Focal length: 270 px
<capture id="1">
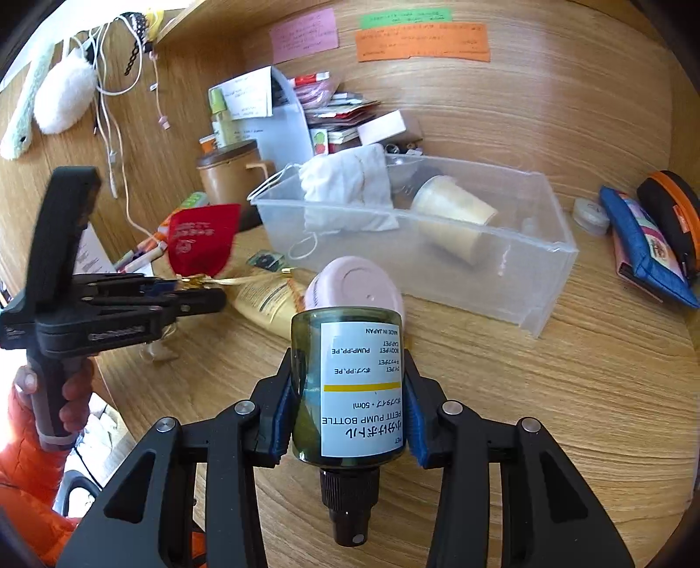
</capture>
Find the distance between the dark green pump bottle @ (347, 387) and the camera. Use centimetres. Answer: 7.7 cm
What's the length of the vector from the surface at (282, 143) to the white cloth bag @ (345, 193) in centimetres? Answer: 18.7 cm
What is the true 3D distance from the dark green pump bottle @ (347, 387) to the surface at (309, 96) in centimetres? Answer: 39.9 cm
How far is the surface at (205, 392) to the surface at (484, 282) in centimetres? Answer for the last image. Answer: 21.0 cm
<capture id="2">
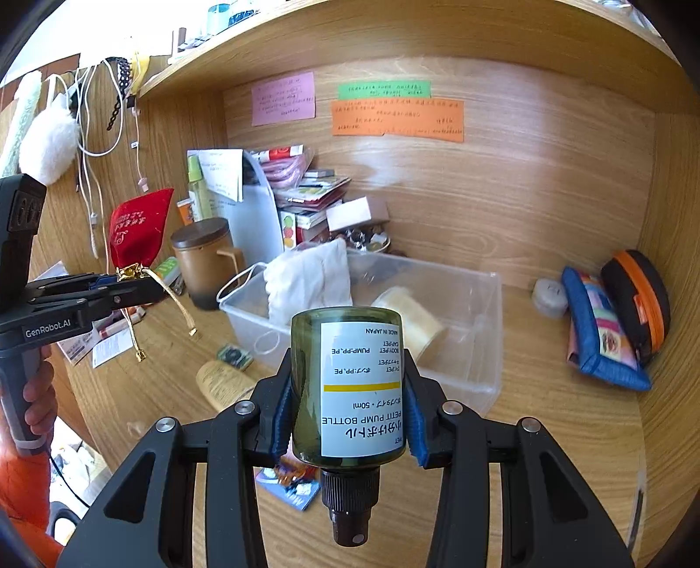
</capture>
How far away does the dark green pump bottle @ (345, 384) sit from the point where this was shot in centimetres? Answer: 7.7 cm
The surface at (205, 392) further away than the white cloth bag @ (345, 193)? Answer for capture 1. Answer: no
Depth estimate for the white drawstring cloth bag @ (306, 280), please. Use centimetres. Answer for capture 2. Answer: 29.2 cm
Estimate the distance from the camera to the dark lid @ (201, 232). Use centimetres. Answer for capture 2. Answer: 31.7 cm
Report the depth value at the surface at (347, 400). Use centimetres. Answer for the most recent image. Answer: 7.5 cm
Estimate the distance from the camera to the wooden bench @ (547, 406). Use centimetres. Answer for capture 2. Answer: 20.2 cm
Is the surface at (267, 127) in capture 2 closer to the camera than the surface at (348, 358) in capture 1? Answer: no
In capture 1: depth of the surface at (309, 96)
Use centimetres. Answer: 31.9 cm
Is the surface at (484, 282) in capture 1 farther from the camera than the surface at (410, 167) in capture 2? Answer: no
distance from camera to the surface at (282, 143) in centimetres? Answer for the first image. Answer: 35.9 cm
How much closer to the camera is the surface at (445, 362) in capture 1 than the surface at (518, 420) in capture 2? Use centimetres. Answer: 3.3 cm
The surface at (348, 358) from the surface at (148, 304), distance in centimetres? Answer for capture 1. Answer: 13.2 cm
